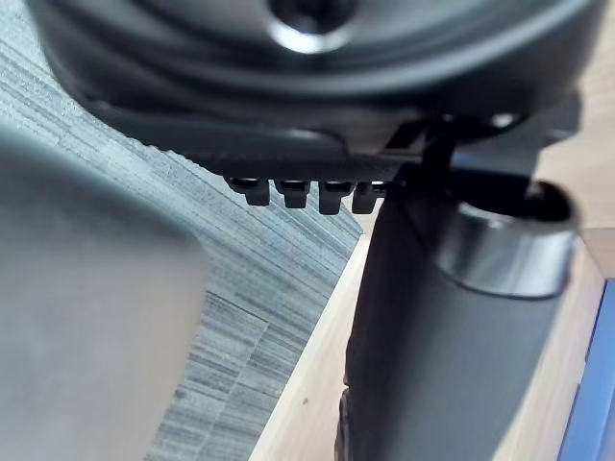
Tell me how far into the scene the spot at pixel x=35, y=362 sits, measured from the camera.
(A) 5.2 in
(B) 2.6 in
B
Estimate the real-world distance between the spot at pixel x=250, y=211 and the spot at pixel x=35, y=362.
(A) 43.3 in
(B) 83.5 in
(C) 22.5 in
C
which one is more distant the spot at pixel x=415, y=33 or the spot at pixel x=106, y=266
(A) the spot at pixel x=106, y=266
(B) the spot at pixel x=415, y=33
A
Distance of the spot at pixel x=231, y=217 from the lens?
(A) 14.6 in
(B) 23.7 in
B
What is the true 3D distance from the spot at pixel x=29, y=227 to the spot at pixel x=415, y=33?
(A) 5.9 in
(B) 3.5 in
B
